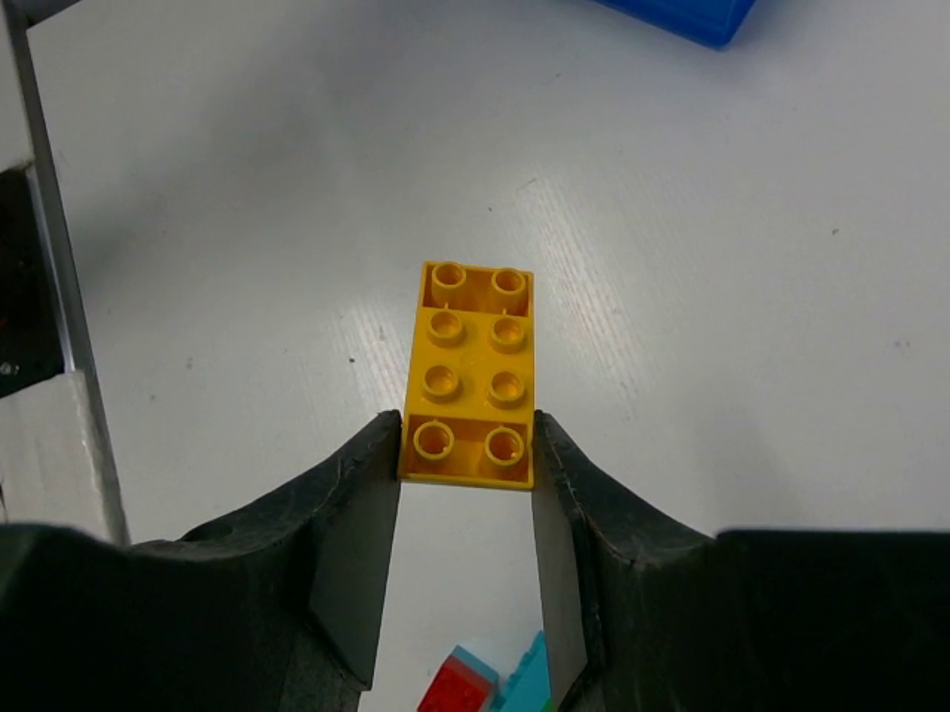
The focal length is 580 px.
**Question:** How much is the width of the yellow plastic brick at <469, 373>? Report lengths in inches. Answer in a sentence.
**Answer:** For the yellow plastic brick at <469, 373>, the width is 1.2 in.

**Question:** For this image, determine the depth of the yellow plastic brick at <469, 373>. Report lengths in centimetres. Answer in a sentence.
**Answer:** The camera is separated from the yellow plastic brick at <469, 373> by 14.4 cm.

